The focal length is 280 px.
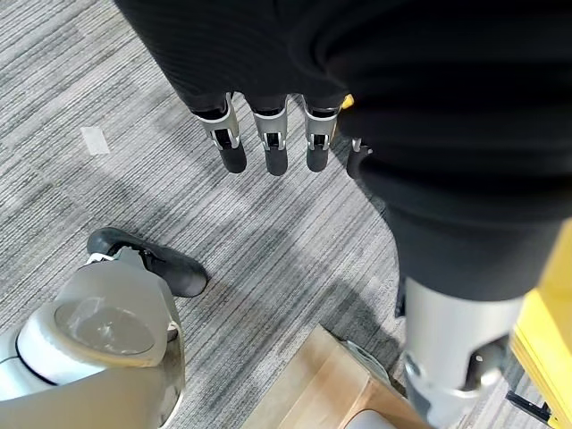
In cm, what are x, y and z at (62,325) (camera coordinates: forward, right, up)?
(18.0, -14.8, -6.1)

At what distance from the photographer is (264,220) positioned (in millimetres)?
567

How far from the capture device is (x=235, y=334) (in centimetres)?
54.7

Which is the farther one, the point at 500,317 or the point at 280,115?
the point at 280,115

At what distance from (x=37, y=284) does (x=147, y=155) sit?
272mm

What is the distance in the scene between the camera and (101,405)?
0.151 metres

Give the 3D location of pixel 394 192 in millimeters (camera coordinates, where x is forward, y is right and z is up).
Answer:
(63, 23, 9)

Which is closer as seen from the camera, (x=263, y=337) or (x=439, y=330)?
(x=439, y=330)

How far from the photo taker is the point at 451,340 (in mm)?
72

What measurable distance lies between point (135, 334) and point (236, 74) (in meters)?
0.214

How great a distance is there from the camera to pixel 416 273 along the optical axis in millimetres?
71

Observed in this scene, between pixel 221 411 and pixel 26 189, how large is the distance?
510mm

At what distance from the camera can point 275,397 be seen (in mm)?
539

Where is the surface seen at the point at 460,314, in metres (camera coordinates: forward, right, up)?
(0.068, 0.040, -0.020)

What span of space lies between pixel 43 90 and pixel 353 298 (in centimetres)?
69.4

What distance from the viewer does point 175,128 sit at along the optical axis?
51.4 cm

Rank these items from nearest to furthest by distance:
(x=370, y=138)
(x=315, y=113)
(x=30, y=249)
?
(x=370, y=138) → (x=315, y=113) → (x=30, y=249)

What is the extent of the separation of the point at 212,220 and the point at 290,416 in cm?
37.3

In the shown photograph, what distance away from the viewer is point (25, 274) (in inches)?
17.52

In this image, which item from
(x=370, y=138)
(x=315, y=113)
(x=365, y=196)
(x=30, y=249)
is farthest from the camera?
(x=365, y=196)

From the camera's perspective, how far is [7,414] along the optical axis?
0.117 meters

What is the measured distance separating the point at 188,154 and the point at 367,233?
0.418 meters

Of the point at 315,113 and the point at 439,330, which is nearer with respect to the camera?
the point at 439,330
